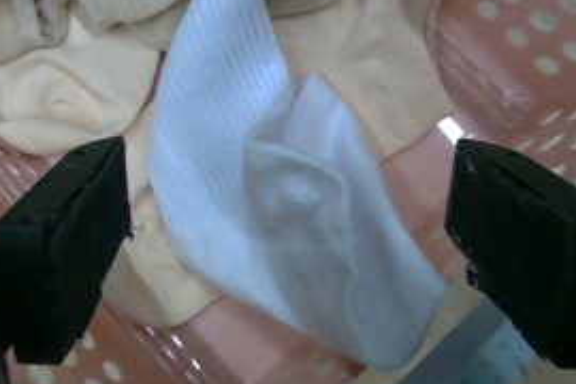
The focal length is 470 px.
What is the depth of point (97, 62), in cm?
19.4
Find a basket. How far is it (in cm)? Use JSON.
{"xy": [568, 11], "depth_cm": 14.7}
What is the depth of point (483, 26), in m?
0.18
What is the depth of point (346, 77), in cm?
19.1
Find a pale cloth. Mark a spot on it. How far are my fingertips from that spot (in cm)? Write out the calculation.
Where the fingertips would meet: pixel (283, 163), depth ≈ 11.2 cm
Pale cloth: pixel (282, 225), depth ≈ 13.9 cm
Forward = object depth − fingertip depth = 13.9 − 11.2 = 2.7 cm
Right of the fingertips ≈ 0.2 cm
Down from the fingertips ≈ 2.0 cm
Distance = √(forward² + right² + down²) = √(2.7² + 0.2² + 2.0²) = 3.4 cm
